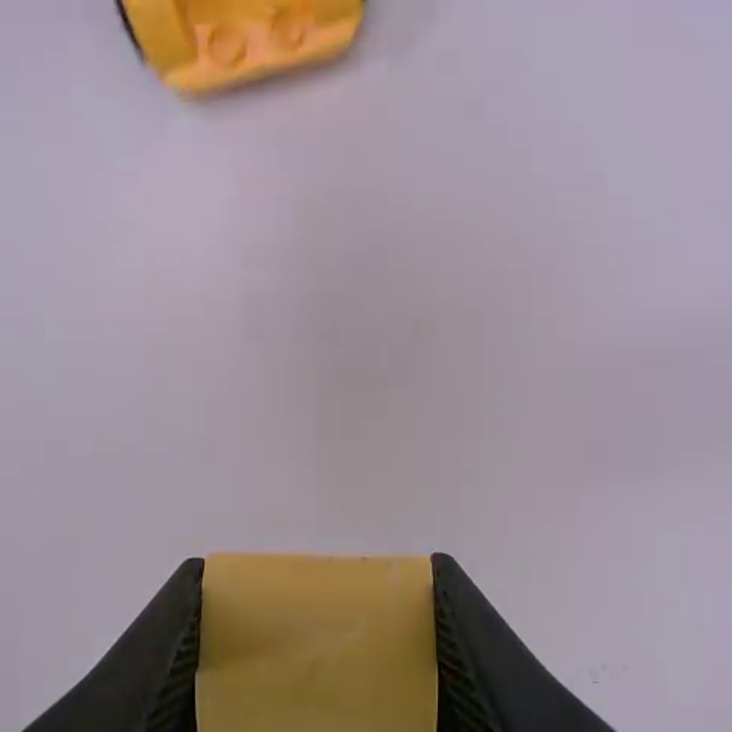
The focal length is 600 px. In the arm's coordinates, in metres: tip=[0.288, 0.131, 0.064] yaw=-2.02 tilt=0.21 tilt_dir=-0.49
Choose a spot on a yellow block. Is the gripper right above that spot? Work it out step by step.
Yellow block: pixel (317, 647)
Going straight down, the gripper lands at: (320, 592)
Offset right in the image ≈ 0.000 m
Offset up in the image ≈ 0.003 m
Image right, in the arm's axes = (cos(yaw), sin(yaw)) = (cos(-2.02), sin(-2.02)) = (-0.434, -0.901)
Image up, in the arm's axes = (-sin(yaw), cos(yaw)) = (0.901, -0.434)
Move = offset right × image right + offset up × image up = 0.000 × (-0.434, -0.901) + 0.003 × (0.901, -0.434) = (0.003, -0.001) m
New position = tip + move = (0.288, 0.131) + (0.003, -0.001) = (0.291, 0.130) m
Length of the move = √(0.003² + (-0.001)²) = 0.003 m
Lined up (within 0.02 m)? 0.003 < 0.02, so yes
